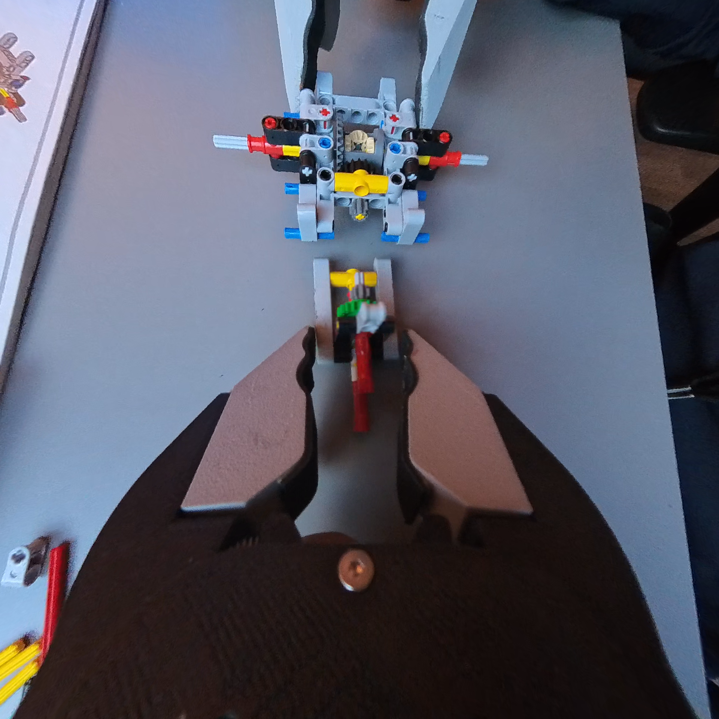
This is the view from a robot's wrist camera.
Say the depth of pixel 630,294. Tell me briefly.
Somewhere near 0.178 metres.
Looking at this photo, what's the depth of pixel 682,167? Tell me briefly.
About 1.118 metres from the camera.
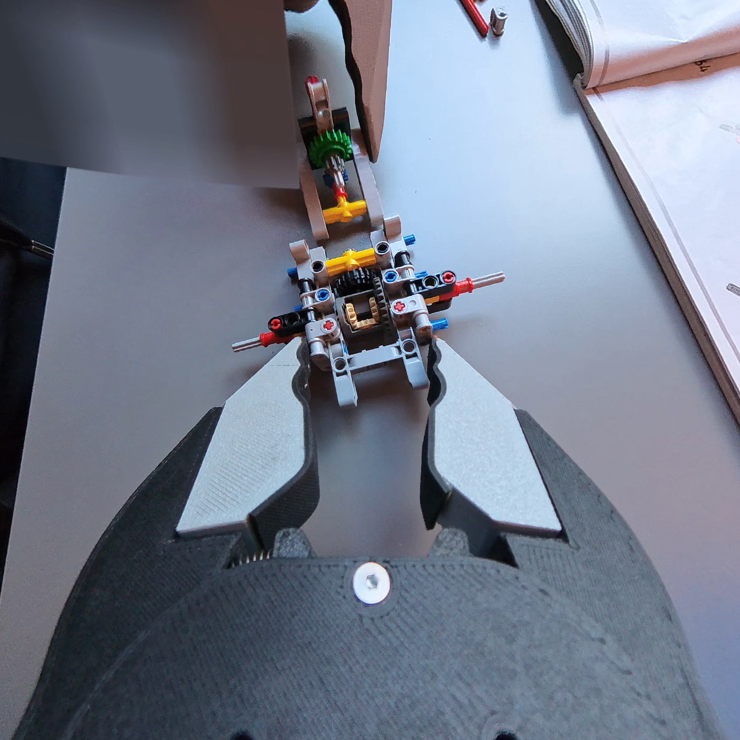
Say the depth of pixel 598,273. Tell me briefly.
Somewhere near 0.164 metres.
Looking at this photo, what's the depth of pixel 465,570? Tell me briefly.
About 0.051 metres from the camera.
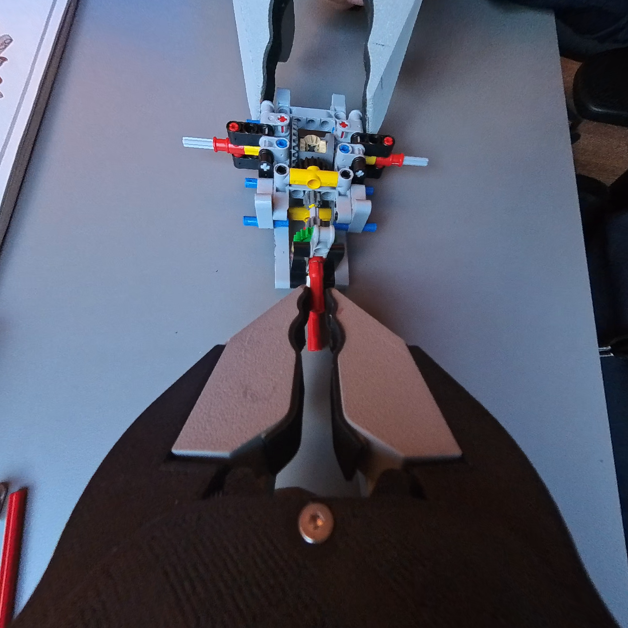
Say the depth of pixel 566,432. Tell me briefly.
Somewhere near 0.154 metres.
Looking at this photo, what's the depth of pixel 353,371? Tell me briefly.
About 0.085 metres from the camera.
